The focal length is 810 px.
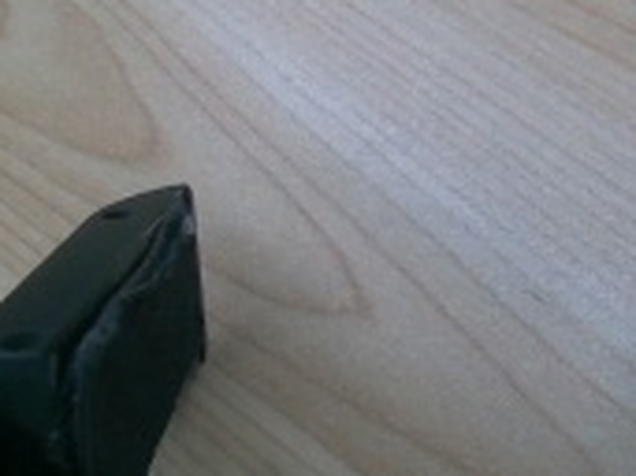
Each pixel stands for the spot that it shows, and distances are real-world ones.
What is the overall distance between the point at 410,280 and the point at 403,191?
0.045 feet

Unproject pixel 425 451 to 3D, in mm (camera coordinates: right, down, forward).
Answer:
(14, 26, 101)

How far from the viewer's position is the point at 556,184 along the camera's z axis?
114mm

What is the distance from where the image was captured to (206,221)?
118 mm

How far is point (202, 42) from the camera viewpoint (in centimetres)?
13.1

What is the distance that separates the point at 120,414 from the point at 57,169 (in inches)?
2.42

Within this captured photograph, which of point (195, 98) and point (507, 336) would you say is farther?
point (195, 98)

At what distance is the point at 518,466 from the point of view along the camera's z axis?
0.325 feet

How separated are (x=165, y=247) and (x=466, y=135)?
0.055 m

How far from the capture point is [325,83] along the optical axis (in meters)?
0.125

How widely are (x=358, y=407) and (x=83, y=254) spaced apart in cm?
4.3

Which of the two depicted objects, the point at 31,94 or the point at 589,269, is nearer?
the point at 589,269

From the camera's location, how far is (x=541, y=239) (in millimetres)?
111

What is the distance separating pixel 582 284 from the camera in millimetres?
107

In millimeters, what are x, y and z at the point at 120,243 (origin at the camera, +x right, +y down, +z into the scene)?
(-18, 0, 80)

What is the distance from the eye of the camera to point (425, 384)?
0.105 m

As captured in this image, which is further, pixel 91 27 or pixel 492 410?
pixel 91 27

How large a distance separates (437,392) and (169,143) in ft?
0.178

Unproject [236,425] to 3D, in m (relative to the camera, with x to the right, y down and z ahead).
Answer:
(-0.010, 0.023, 0.105)

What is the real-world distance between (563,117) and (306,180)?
40mm

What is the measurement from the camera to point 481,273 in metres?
0.110
